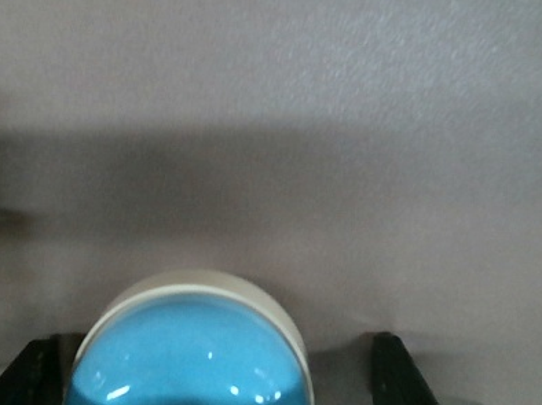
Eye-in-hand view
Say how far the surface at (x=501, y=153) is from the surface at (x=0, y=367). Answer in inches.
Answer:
5.8
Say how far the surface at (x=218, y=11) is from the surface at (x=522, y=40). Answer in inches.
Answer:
3.1
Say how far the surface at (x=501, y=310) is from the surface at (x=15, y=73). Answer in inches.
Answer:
5.7
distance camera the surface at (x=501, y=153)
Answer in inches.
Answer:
5.5
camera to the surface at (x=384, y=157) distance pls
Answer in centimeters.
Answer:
14.1
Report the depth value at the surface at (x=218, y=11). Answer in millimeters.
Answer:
134
